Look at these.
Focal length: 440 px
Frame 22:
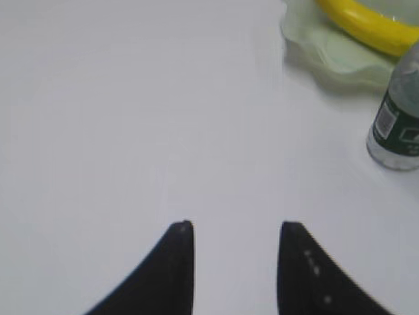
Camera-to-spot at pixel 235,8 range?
58.3 cm
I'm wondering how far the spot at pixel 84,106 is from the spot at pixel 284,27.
23.5 cm
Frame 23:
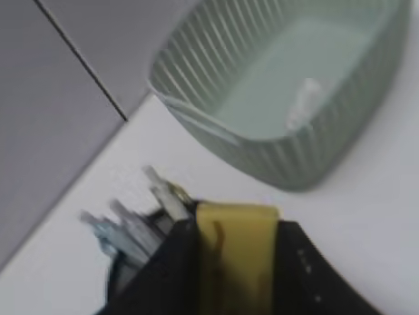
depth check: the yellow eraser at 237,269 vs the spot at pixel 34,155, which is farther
the spot at pixel 34,155
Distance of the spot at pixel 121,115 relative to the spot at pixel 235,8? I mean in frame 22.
23.1 cm
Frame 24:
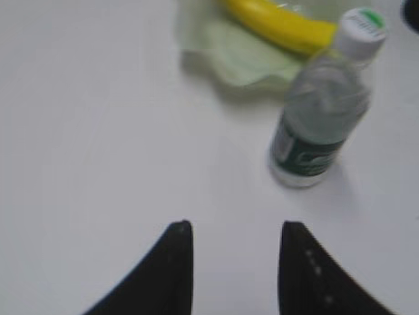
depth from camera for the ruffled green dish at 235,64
47.8 cm
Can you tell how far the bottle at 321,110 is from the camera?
31.2 cm
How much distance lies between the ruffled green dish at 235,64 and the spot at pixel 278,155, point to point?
14.5 cm
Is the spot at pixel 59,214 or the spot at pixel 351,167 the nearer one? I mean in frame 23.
the spot at pixel 351,167
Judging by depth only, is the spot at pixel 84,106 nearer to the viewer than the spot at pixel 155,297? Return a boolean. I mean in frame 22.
false
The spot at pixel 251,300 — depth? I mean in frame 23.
11.0 cm
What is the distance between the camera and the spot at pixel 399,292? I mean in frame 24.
35.7 cm
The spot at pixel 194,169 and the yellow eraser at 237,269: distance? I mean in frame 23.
28.3 cm
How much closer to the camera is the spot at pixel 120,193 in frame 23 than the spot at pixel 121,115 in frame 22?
6.5 cm
